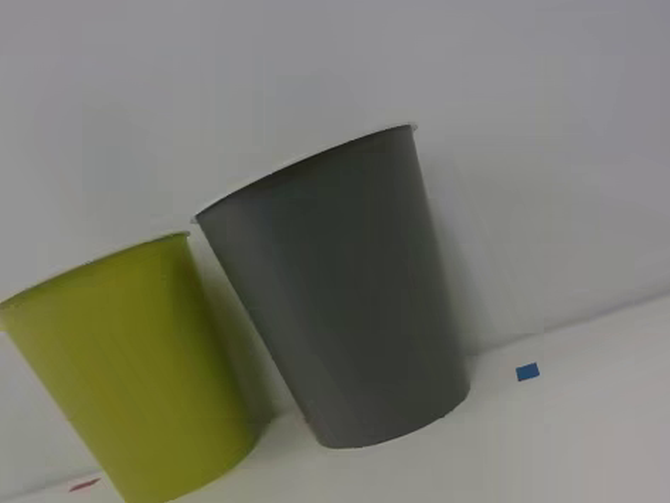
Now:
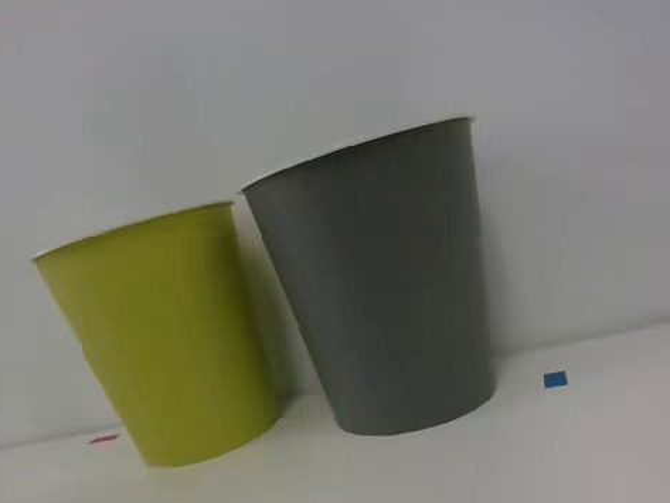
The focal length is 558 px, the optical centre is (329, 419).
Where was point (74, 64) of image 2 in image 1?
[14, 112]
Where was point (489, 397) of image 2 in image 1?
[464, 397]
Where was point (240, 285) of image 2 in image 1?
[204, 313]
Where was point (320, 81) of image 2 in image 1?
[262, 105]
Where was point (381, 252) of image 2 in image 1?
[340, 265]
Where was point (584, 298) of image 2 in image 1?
[545, 289]
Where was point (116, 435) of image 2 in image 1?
[95, 480]
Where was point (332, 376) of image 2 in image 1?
[305, 393]
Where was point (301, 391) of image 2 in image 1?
[276, 413]
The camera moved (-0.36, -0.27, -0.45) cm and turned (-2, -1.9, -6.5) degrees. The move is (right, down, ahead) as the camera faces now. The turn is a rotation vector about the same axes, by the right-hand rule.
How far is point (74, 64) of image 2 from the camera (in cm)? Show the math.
Match in image 1: (14, 112)
Lens distortion: small
Without the rotation = (14, 112) rotated by (2, 1.9, 6.5) degrees = (69, 59)
Shift in x = 69 − 74 = -5 px, too small to triangulate
Estimated depth ≈ 58.1 cm
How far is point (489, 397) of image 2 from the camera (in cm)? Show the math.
Match in image 1: (464, 397)
Lens distortion: small
Without the rotation = (464, 397) rotated by (2, 1.9, 6.5) degrees = (487, 394)
Shift in y = 394 − 397 = -3 px, too small to triangulate
Estimated depth ≈ 50.0 cm
